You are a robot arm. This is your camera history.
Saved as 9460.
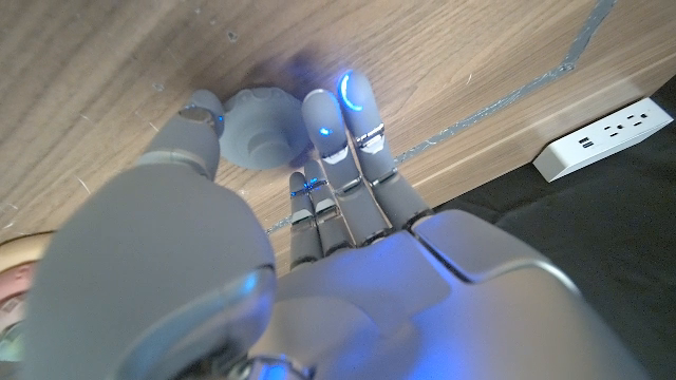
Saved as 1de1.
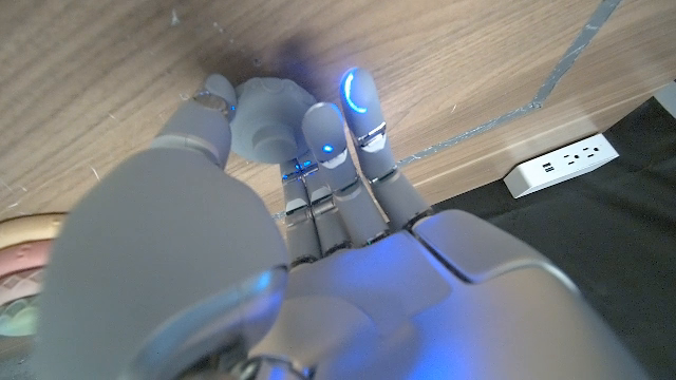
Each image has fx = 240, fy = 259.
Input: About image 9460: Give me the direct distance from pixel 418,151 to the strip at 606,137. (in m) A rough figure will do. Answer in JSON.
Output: {"answer_m": 0.33}
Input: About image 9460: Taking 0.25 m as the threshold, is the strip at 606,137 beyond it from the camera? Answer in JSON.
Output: {"answer": true}
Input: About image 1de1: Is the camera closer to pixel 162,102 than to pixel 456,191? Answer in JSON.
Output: {"answer": true}
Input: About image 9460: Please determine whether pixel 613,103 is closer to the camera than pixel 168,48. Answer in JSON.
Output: {"answer": false}
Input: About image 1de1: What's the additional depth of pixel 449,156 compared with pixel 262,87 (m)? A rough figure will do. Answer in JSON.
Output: {"answer_m": 0.19}
